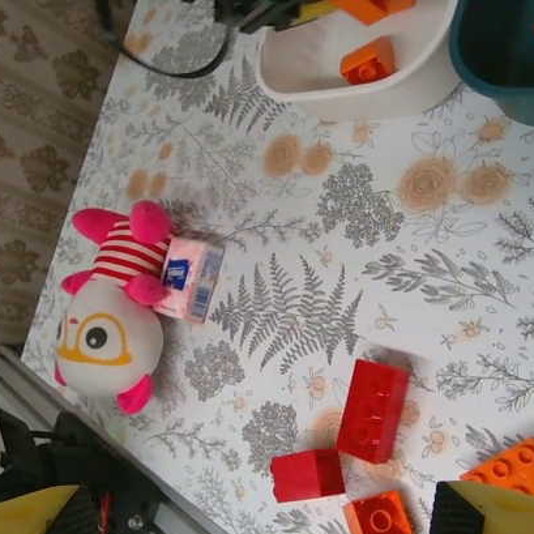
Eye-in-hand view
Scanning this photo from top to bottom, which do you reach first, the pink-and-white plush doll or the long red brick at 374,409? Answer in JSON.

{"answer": "the pink-and-white plush doll"}

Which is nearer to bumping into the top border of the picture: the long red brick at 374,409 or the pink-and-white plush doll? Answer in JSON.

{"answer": "the pink-and-white plush doll"}

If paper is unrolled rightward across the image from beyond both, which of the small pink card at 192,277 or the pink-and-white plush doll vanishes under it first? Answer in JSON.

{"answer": "the pink-and-white plush doll"}

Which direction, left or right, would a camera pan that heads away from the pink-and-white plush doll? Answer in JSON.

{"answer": "right"}

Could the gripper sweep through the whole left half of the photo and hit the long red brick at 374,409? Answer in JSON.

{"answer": "no"}

